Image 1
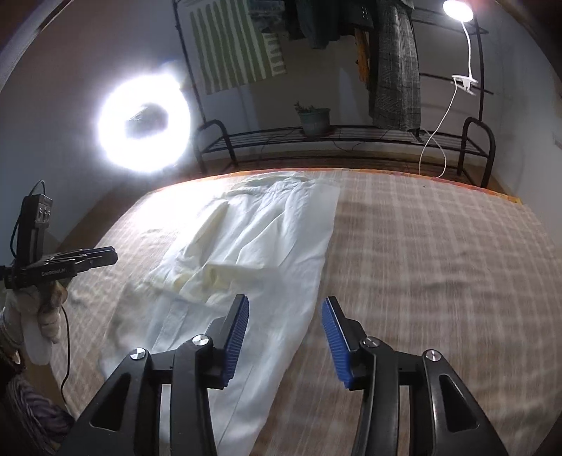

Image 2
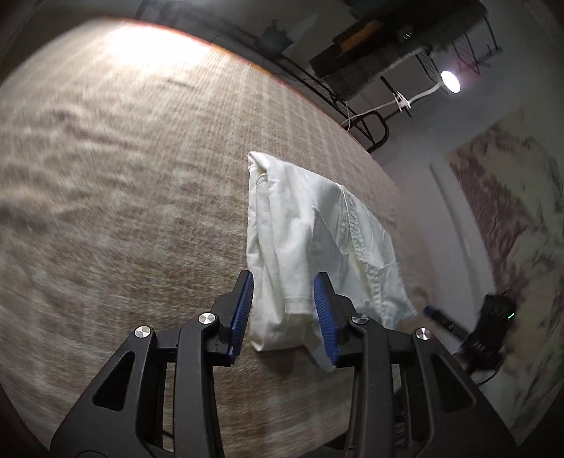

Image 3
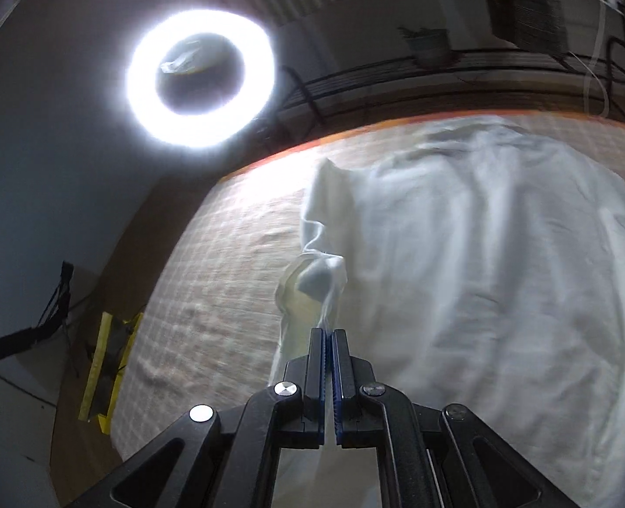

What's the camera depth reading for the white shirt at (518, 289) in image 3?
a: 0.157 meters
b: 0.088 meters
a
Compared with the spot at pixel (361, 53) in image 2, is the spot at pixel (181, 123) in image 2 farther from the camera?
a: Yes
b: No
b
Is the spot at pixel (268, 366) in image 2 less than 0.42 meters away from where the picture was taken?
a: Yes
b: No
a
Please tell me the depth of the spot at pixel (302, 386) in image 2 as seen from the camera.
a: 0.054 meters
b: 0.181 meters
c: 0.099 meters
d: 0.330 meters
b
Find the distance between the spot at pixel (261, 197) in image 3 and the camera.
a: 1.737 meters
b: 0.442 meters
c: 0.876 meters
b
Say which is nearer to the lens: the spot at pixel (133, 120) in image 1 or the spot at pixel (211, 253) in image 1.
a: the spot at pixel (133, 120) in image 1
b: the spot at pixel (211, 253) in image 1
b
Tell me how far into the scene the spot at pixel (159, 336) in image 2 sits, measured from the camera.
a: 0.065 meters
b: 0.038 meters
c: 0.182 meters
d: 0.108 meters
a
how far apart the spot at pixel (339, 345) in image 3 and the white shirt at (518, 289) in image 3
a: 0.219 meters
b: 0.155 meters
b
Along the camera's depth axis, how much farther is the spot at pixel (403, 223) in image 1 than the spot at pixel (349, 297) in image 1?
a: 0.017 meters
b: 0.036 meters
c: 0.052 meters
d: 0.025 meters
c
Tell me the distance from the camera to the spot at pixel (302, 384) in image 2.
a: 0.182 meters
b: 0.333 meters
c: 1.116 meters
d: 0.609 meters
a
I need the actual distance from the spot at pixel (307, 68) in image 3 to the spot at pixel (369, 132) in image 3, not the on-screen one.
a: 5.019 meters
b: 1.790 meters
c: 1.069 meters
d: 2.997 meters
c
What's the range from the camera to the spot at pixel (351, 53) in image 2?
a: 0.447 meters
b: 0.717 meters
b
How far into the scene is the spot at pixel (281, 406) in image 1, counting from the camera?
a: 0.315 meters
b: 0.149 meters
b
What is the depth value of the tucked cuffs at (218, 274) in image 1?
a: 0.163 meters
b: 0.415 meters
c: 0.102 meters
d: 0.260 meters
d
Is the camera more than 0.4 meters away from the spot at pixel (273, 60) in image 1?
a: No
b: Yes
b
